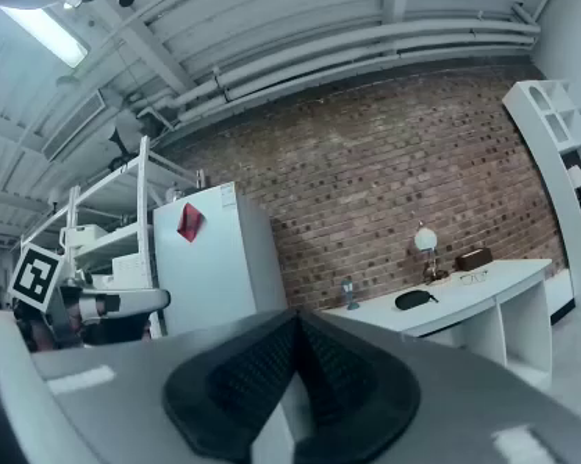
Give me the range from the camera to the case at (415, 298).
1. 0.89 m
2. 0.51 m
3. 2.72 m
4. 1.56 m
1

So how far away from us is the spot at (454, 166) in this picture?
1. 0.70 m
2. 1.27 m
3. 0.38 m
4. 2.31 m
2

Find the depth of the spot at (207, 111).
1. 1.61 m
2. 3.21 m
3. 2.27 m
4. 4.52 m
1

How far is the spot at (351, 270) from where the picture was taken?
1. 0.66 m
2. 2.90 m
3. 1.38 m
3

